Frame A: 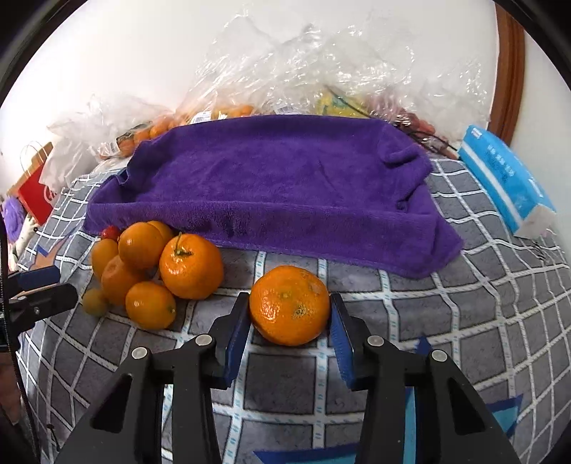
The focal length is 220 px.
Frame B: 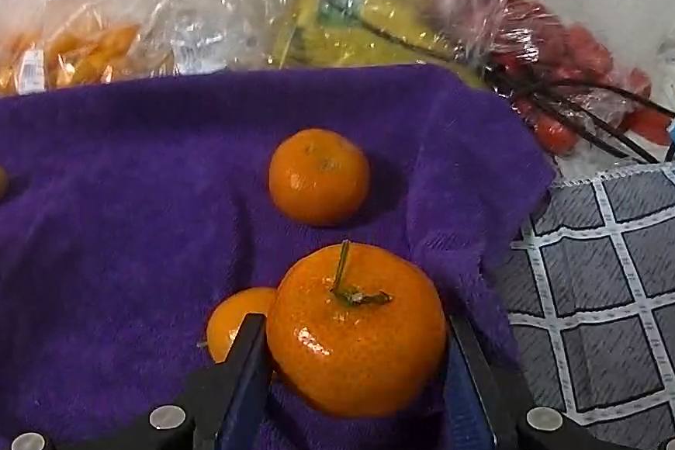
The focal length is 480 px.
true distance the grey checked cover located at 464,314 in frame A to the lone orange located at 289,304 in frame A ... 113 millimeters
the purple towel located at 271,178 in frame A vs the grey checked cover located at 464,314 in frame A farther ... the purple towel
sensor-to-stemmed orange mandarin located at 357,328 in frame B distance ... 101 millimeters
